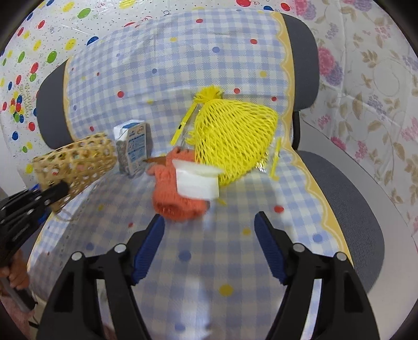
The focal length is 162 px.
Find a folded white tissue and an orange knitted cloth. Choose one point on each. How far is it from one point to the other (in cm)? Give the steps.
Folded white tissue: pixel (197, 183), depth ≈ 20.9 cm
Orange knitted cloth: pixel (172, 199), depth ≈ 19.8 cm
Offset across the image ≈ 3.6 cm
Depth offset = 20.9 − 19.8 = 1.1 cm
Total distance = √(offset across the image² + depth offset²) = √(3.6² + 1.1²) = 3.8 cm
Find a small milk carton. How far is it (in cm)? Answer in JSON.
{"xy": [133, 149], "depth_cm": 30.9}
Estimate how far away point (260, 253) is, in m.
0.167
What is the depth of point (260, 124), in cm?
26.4
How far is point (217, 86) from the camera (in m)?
0.287
